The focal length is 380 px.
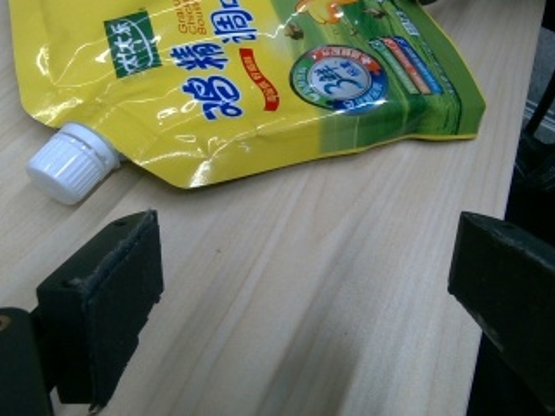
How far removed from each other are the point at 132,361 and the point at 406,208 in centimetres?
12.0

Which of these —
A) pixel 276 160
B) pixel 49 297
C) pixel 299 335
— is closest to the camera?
pixel 49 297

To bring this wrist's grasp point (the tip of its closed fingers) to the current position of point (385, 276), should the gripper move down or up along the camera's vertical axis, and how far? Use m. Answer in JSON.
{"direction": "down", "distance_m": 0.019}

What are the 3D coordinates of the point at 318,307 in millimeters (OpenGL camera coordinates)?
(14, -36, -134)

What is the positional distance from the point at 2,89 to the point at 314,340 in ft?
0.527

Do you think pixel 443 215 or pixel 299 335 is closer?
pixel 299 335

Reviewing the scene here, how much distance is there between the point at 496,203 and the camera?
0.173m

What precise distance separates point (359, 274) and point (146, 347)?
7.9 cm

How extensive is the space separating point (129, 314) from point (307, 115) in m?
0.105

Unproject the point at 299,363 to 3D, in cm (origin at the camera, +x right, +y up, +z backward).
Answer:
(0.7, -5.1, -12.4)

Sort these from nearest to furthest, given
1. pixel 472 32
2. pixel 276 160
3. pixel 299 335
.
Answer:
pixel 299 335, pixel 276 160, pixel 472 32

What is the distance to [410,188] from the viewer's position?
0.168 meters

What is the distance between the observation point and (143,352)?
0.117 meters

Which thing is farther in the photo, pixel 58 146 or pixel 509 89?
pixel 509 89

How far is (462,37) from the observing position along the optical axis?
23.1 cm

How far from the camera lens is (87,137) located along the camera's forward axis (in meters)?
0.132

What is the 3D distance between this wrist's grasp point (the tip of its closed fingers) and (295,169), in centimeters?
5.3

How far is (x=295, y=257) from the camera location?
0.142 meters

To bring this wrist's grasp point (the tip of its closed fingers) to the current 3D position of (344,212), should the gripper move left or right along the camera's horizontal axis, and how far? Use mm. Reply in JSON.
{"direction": "right", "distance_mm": 19}

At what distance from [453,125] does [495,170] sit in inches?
1.20

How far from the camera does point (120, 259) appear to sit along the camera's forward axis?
0.239ft

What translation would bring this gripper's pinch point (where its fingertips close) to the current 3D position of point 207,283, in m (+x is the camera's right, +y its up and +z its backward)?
(-0.033, -0.019, -0.018)

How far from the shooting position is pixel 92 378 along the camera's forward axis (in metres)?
0.064

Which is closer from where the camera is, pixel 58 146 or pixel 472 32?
pixel 58 146

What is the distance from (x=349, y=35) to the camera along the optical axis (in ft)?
0.585

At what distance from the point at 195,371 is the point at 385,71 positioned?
0.476ft

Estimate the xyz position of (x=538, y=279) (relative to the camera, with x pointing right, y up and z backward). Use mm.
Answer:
(47, -13, -68)
